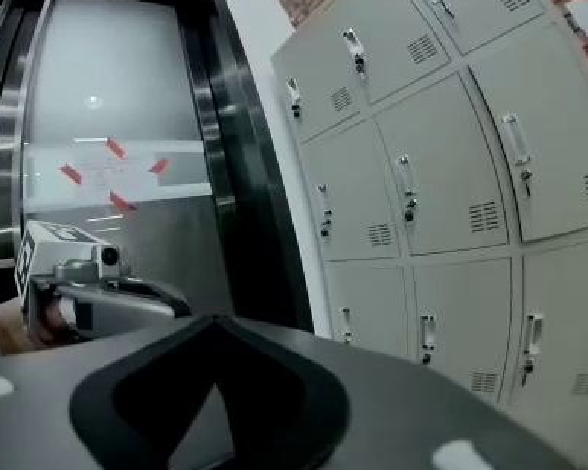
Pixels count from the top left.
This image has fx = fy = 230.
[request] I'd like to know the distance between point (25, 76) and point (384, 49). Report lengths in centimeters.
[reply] 120.2 centimeters
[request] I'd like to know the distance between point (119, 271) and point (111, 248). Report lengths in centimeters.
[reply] 2.2 centimeters
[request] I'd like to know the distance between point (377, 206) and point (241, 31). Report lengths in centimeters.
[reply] 101.8 centimeters
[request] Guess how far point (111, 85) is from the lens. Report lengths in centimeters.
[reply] 57.9 centimeters
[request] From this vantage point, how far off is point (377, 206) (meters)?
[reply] 0.711 meters
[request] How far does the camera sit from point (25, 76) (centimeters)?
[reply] 31.6 centimeters
